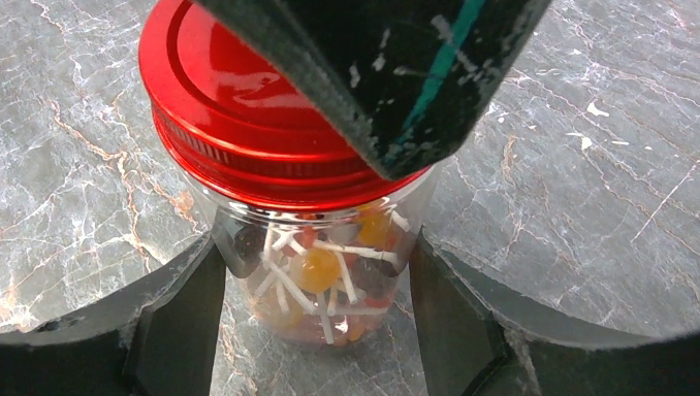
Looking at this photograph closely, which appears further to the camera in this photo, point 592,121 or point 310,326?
point 592,121

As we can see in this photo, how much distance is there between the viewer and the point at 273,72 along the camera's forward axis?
75mm

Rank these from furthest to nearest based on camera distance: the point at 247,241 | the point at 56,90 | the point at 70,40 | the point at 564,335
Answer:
the point at 70,40 > the point at 56,90 > the point at 247,241 > the point at 564,335

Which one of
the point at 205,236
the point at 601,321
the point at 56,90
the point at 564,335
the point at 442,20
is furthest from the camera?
the point at 56,90

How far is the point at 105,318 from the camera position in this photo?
0.247 feet

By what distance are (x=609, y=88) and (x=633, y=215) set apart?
82mm

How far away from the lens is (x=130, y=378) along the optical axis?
0.071 m

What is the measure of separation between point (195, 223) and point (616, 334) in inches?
6.53

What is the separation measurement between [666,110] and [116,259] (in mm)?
283

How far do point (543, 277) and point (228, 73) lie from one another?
6.39 inches

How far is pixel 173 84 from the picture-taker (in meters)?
0.072

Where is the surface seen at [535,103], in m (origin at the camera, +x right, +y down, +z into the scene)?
(0.098, -0.050, 0.242)

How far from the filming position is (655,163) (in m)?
0.224

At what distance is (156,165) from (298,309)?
5.12 inches

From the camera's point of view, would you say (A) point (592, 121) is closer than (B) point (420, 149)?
No

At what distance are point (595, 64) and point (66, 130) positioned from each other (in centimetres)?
29.2

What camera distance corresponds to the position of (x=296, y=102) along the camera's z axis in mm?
72

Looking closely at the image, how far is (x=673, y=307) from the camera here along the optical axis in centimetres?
18.6

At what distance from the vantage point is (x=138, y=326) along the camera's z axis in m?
0.074

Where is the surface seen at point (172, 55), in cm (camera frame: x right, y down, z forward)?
(-3.1, -2.5, 7.7)

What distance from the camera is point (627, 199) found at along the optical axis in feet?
0.696

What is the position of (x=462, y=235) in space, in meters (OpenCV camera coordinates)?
(0.049, 0.016, 0.199)

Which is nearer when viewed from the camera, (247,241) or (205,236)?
(247,241)
